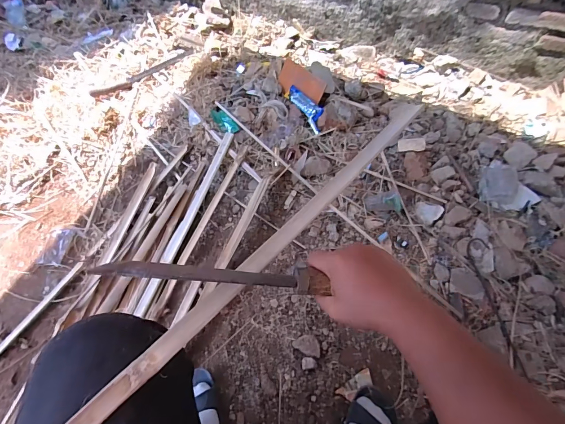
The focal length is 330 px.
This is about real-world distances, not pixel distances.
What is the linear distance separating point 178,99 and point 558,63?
4.350ft

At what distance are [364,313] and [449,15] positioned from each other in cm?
126.0

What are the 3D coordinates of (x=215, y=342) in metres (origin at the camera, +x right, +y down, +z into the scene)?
(-0.153, 0.298, 0.765)

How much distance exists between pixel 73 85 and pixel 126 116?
9.34 inches

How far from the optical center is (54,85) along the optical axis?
115.3cm

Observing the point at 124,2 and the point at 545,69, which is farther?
the point at 124,2

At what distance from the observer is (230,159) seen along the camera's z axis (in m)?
1.039

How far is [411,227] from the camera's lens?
0.941 m

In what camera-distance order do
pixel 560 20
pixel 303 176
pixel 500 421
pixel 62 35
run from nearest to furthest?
pixel 500 421
pixel 303 176
pixel 560 20
pixel 62 35

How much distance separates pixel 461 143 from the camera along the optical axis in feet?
3.602

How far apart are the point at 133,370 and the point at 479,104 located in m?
1.332

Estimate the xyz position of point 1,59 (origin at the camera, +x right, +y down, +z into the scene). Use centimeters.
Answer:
(-110.2, -60.0, 131.2)

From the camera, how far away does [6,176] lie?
39.55 inches

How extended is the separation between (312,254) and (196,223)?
573 mm

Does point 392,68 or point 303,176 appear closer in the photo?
point 303,176

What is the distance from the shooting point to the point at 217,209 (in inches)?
38.30

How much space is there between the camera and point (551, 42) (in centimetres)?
113.9

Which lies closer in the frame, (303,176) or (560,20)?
(303,176)

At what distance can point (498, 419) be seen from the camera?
0.268m

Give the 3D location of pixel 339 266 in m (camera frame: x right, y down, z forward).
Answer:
(0.062, 0.059, 0.367)

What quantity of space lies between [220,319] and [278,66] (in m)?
0.907

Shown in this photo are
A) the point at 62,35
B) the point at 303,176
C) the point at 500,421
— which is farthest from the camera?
the point at 62,35

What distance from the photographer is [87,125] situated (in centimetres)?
109.5
